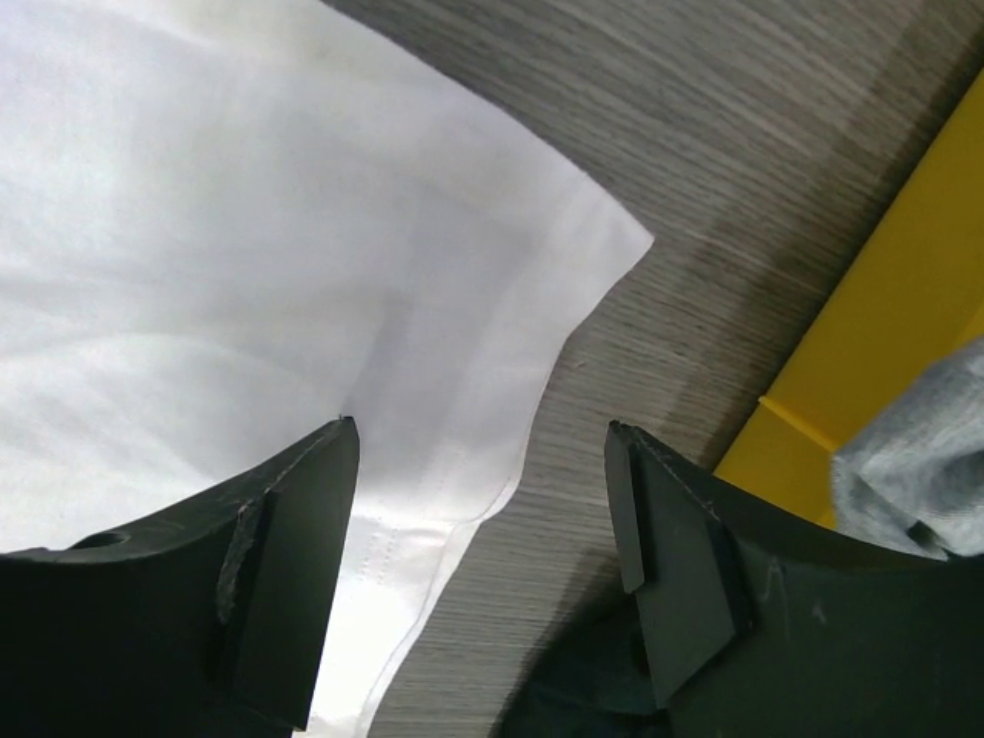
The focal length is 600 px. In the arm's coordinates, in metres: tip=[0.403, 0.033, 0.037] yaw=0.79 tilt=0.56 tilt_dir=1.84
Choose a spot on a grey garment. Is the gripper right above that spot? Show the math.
Grey garment: at (910, 469)
Going straight down, the gripper lands at: (461, 404)
Offset right in the picture ≈ 0.080 m
Offset up in the picture ≈ 0.006 m, after correcting for the viewing angle (in raw pixels, the point is below the landing spot)
Picture right, in the arm's axes = (cos(yaw), sin(yaw)) = (cos(0.79), sin(0.79)) = (0.704, 0.710)
Picture up, in the arm's axes = (-sin(yaw), cos(yaw)) = (-0.710, 0.704)
Move = offset right · picture right + offset up · picture up = 0.080 · (0.704, 0.710) + 0.006 · (-0.710, 0.704) = (0.052, 0.061) m
Goal = tip + move = (0.403, 0.033) + (0.052, 0.061) = (0.455, 0.094) m
Length of the move = √(0.052² + 0.061²) = 0.080 m
Lined up (within 0.02 m)? 0.080 ≥ 0.02, so no
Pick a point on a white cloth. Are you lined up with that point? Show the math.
White cloth: at (271, 229)
Going straight down, the gripper lands at: (461, 404)
Offset right in the picture ≈ -0.044 m
Offset up in the picture ≈ 0.050 m
Picture right, in the arm's axes = (cos(yaw), sin(yaw)) = (cos(0.79), sin(0.79)) = (0.704, 0.710)
Picture up, in the arm's axes = (-sin(yaw), cos(yaw)) = (-0.710, 0.704)
Move = offset right · picture right + offset up · picture up = -0.044 · (0.704, 0.710) + 0.050 · (-0.710, 0.704) = (-0.066, 0.004) m
Goal = tip + move = (0.403, 0.033) + (-0.066, 0.004) = (0.337, 0.037) m
Length of the move = √((-0.066)² + 0.004²) = 0.066 m
Lined up (within 0.02 m)? 0.066 ≥ 0.02, so no
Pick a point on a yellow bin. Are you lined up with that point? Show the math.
Yellow bin: at (907, 306)
Going straight down, the gripper lands at: (461, 404)
Offset right in the picture ≈ 0.115 m
Offset up in the picture ≈ 0.029 m
Picture right, in the arm's axes = (cos(yaw), sin(yaw)) = (cos(0.79), sin(0.79)) = (0.704, 0.710)
Picture up, in the arm's axes = (-sin(yaw), cos(yaw)) = (-0.710, 0.704)
Move = offset right · picture right + offset up · picture up = 0.115 · (0.704, 0.710) + 0.029 · (-0.710, 0.704) = (0.060, 0.102) m
Goal = tip + move = (0.403, 0.033) + (0.060, 0.102) = (0.463, 0.135) m
Length of the move = √(0.060² + 0.102²) = 0.118 m
Lined up (within 0.02 m)? 0.118 ≥ 0.02, so no
